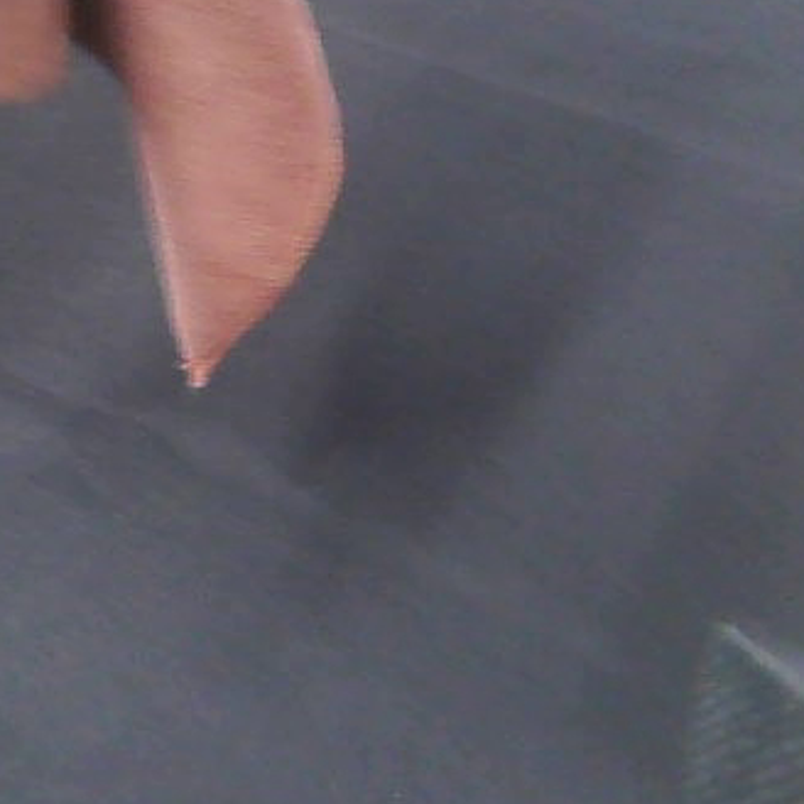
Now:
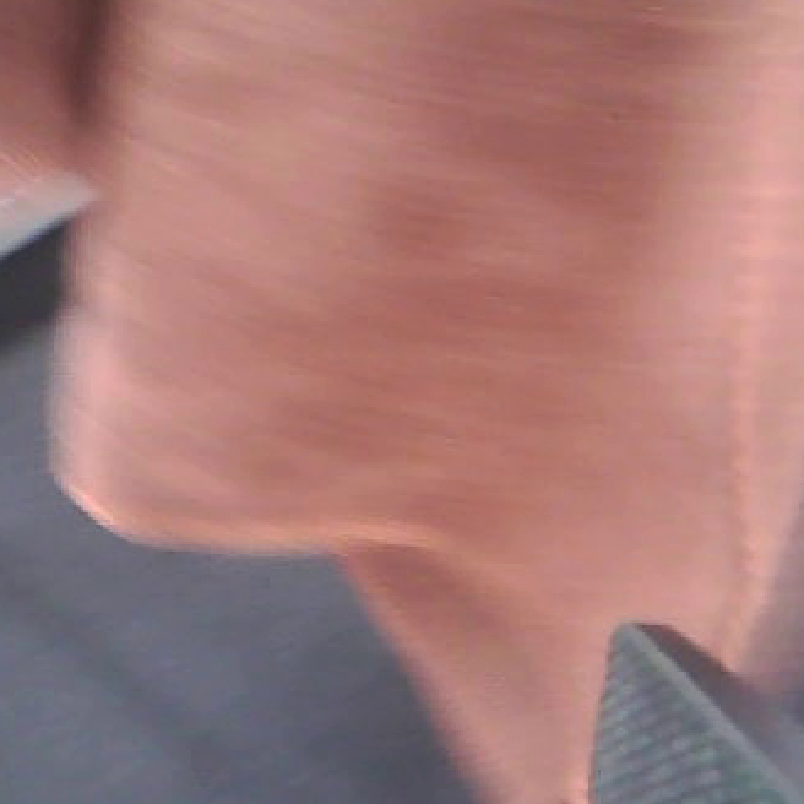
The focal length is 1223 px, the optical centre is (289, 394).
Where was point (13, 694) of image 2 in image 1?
out of view
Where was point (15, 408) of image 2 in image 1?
out of view
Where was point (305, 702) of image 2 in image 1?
[147, 379]
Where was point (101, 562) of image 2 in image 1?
out of view
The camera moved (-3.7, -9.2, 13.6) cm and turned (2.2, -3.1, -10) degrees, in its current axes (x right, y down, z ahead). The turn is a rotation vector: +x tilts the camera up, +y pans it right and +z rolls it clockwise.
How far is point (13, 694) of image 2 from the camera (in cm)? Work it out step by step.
In image 1: out of view, so can't triangulate
Estimated depth ≈ 38.6 cm
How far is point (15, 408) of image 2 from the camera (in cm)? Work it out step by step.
In image 1: out of view, so can't triangulate
Estimated depth ≈ 46.4 cm
